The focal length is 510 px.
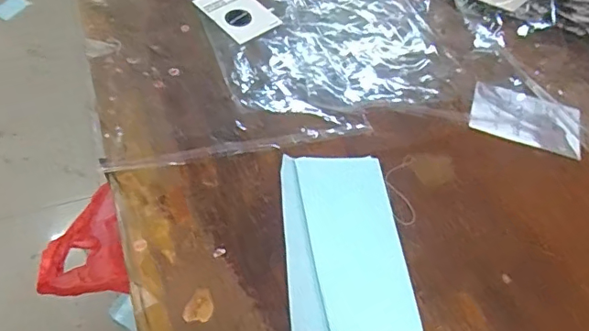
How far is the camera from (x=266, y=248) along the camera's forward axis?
0.396 m

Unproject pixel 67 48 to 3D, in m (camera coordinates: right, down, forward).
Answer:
(-0.686, -0.354, 1.495)

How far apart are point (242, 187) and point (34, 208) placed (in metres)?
1.013

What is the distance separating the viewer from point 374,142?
1.545 feet

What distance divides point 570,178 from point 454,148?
103 mm

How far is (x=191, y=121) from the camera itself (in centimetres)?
46.7

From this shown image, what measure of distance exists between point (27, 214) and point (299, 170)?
103.4 cm

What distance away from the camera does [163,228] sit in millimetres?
399

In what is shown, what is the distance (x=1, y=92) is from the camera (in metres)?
1.513

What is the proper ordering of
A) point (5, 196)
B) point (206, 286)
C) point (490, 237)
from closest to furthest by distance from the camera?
point (206, 286) < point (490, 237) < point (5, 196)

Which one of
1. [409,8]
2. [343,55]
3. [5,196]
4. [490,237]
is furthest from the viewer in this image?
[5,196]

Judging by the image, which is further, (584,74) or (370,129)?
(584,74)

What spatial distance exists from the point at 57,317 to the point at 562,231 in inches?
38.44

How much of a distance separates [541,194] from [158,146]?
0.337 meters

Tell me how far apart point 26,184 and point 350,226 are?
1156 millimetres

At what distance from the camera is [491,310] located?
391 millimetres

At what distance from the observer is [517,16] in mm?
582

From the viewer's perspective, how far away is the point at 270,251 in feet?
1.290

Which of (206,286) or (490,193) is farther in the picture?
(490,193)

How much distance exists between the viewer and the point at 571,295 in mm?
404

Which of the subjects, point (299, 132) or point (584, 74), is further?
point (584, 74)

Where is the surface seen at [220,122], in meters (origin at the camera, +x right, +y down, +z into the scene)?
(-0.069, -0.040, 0.471)

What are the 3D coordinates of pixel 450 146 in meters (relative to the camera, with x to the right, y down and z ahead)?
(0.142, -0.018, 0.482)
